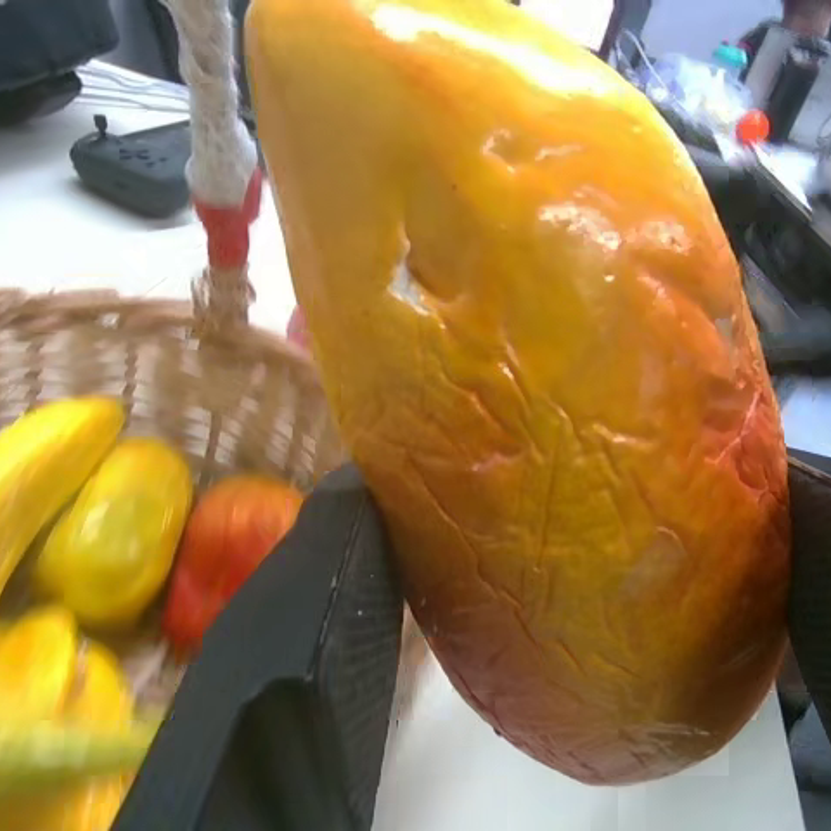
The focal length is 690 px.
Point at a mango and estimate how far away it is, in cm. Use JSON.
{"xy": [541, 383], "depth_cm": 6.5}
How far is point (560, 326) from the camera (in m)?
0.065
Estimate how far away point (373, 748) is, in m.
0.069
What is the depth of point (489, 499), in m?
0.069
